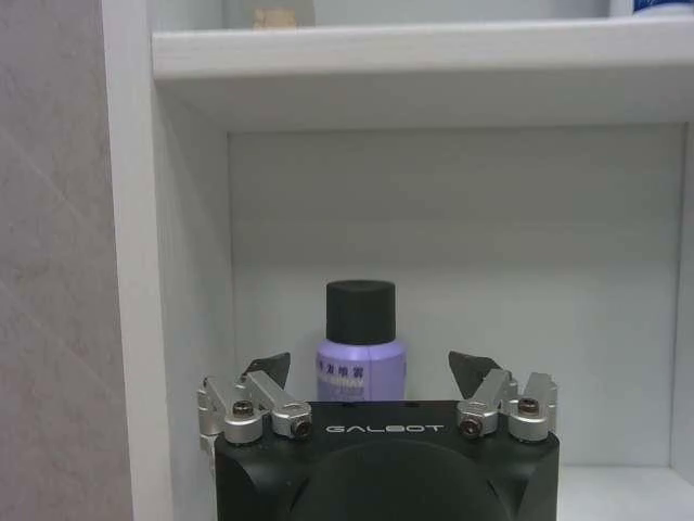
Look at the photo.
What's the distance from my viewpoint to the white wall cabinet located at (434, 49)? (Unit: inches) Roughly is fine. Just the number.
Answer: 6
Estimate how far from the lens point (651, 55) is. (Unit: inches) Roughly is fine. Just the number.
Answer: 6
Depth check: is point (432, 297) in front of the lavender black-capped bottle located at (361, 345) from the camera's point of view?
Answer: No
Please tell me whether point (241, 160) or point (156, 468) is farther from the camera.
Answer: point (241, 160)
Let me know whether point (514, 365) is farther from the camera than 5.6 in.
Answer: Yes
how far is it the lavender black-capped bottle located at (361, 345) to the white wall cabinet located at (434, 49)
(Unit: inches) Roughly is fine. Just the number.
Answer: 5
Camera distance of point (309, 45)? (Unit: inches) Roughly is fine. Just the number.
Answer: 6
